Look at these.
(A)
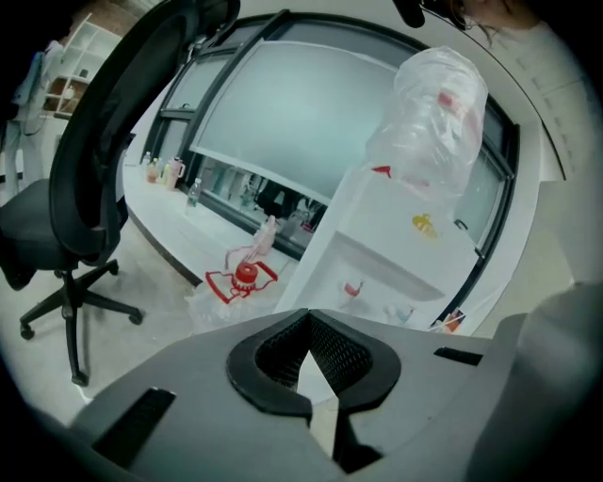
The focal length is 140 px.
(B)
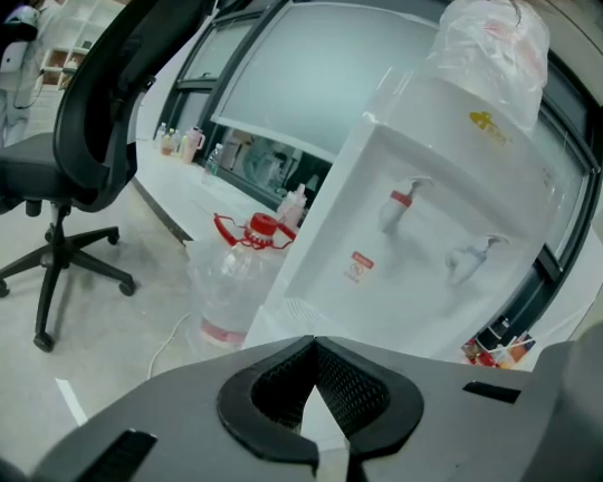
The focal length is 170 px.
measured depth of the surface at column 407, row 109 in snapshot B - 15.1cm.
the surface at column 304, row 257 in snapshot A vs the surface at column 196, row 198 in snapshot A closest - The surface at column 304, row 257 in snapshot A.
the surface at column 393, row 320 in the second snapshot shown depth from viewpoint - 22.1cm.
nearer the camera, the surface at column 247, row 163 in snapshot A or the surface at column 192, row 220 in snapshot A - The surface at column 192, row 220 in snapshot A.
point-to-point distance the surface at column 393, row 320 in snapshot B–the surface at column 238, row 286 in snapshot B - 29.9cm.
